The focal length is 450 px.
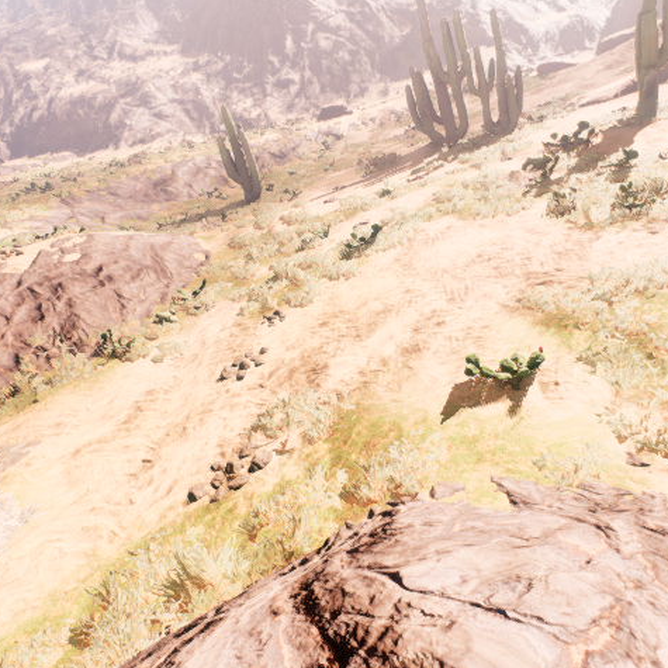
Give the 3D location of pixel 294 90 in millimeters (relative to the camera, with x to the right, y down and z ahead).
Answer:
(-3929, -24465, 45391)

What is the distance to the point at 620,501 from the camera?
2.41 metres

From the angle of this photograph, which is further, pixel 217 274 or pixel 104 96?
pixel 104 96

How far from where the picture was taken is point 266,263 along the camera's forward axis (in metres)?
11.5

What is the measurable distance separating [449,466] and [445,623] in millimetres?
2571

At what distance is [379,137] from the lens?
28.9 meters

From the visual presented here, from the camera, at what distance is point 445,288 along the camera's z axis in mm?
6603

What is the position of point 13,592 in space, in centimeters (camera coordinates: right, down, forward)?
(-267, 216, 379)

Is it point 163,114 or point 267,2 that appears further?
point 267,2

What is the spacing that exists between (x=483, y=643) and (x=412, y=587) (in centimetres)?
31

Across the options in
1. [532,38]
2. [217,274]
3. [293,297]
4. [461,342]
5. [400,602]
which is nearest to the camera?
[400,602]

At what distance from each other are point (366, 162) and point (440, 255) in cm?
1330

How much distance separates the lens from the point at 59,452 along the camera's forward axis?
567cm

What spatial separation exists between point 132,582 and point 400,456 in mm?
2286

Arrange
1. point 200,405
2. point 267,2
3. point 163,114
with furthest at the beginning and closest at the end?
point 267,2, point 163,114, point 200,405

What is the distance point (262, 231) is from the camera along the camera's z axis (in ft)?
46.3

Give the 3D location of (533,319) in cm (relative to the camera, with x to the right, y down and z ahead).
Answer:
(227, -16, 507)

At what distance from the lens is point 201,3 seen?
6098 centimetres

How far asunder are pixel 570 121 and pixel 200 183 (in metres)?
19.4

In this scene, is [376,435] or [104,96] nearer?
[376,435]

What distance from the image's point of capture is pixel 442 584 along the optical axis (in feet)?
4.12

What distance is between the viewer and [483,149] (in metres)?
14.4

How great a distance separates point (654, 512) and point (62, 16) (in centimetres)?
9016
